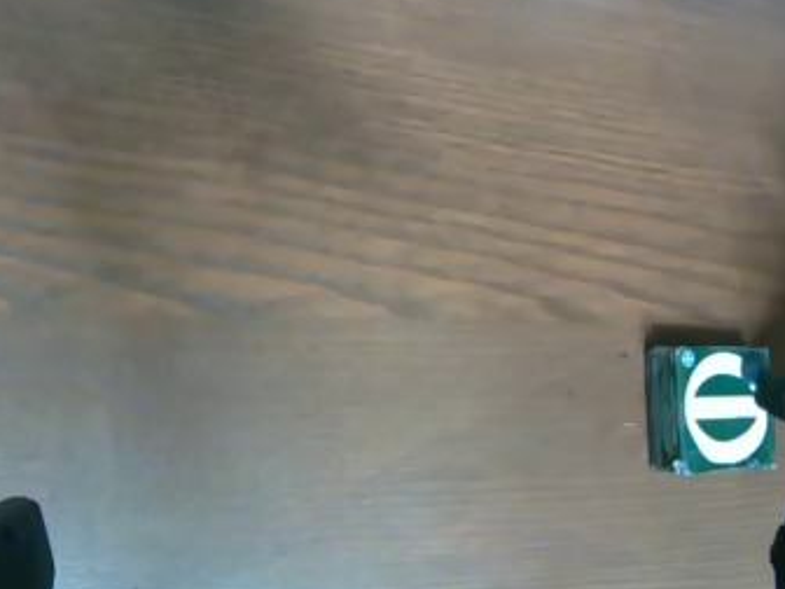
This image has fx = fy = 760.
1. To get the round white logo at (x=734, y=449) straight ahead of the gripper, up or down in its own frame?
down
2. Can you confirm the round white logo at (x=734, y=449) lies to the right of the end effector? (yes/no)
yes
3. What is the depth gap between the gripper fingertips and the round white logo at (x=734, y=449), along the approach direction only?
roughly 23.4cm
